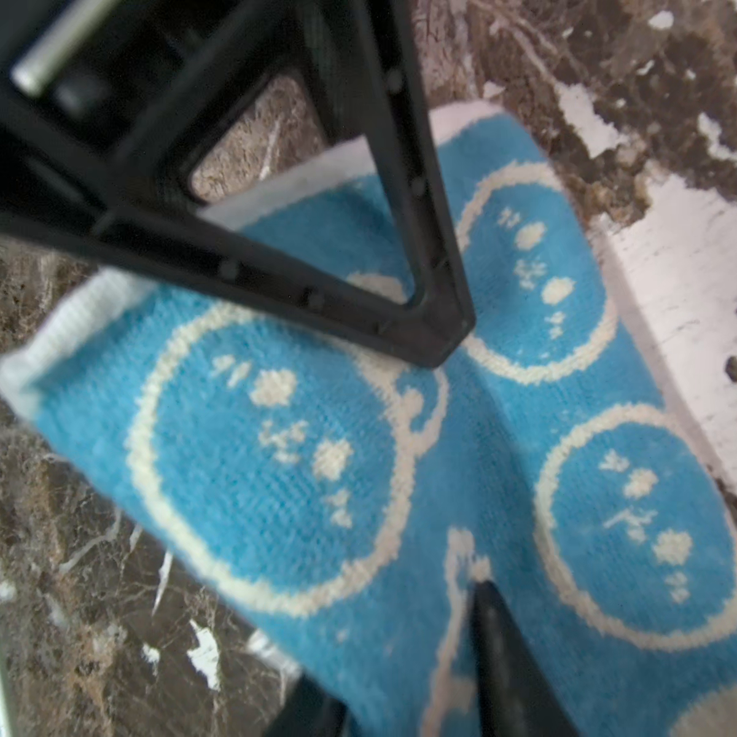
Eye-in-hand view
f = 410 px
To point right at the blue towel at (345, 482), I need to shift 1.2 cm left and 3.9 cm up.
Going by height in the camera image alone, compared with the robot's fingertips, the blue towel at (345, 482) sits higher.
